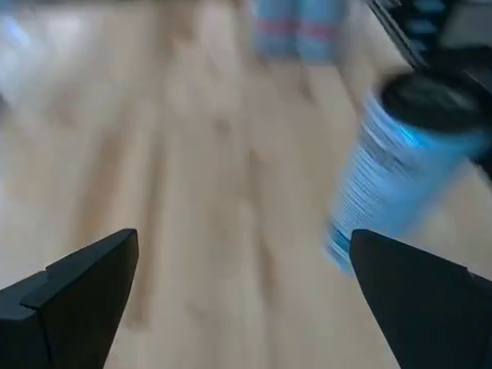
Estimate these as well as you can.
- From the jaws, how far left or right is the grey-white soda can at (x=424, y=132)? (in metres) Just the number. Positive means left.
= -0.084
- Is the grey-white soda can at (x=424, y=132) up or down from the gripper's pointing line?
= up
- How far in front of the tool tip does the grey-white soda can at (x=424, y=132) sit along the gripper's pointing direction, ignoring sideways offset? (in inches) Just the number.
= 2.1
